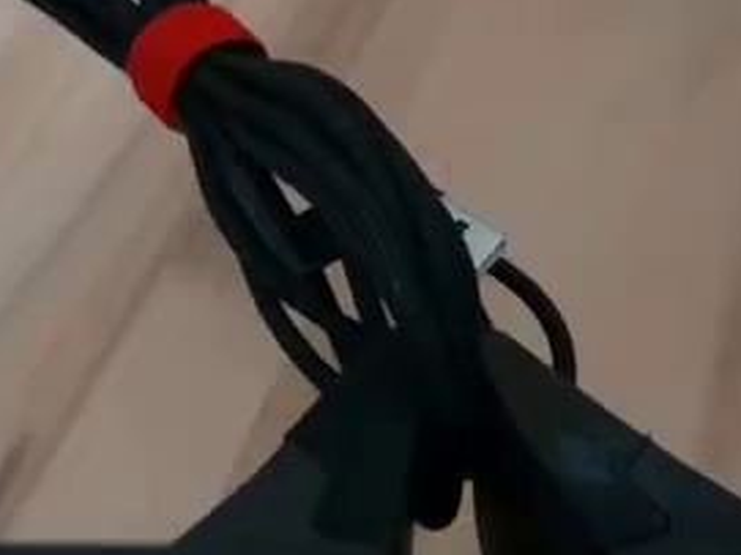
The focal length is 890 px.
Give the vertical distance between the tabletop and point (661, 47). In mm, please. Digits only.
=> 0
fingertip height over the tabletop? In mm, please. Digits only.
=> 87
